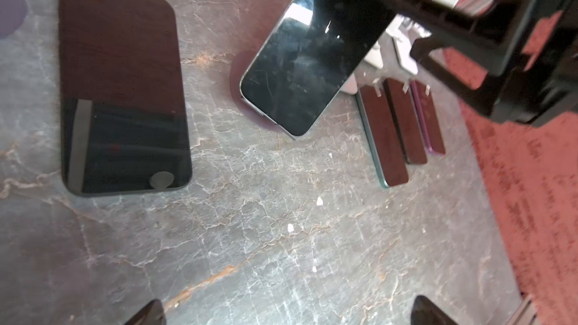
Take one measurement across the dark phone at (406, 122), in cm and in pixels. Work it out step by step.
Actual size ≈ 14.7 cm
Opposite edges: (394, 79), (419, 164)
Size in the image = sqrt((419 - 394)^2 + (164 - 79)^2) = 89 px
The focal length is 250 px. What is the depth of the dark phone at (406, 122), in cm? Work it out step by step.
Depth = focal length * actual size / size in the image = 250 * 14.7 / 89 = 41.3 cm
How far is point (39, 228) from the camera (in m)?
0.13
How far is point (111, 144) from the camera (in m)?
0.16
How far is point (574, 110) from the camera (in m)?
0.12
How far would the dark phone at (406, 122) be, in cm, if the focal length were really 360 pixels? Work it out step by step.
Depth = focal length * actual size / size in the image = 360 * 14.7 / 89 = 59.5 cm
